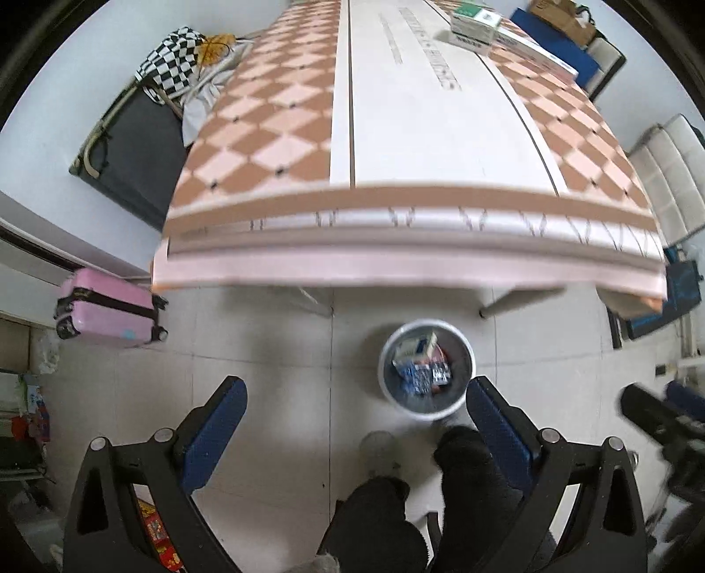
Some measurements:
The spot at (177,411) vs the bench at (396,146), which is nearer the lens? The bench at (396,146).
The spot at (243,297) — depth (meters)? About 0.965 meters.
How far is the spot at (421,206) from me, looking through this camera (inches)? About 8.5 inches.
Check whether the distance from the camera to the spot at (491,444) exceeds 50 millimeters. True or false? True.
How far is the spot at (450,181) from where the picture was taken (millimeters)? About 219 millimeters.
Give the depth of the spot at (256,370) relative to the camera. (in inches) About 35.3 inches.
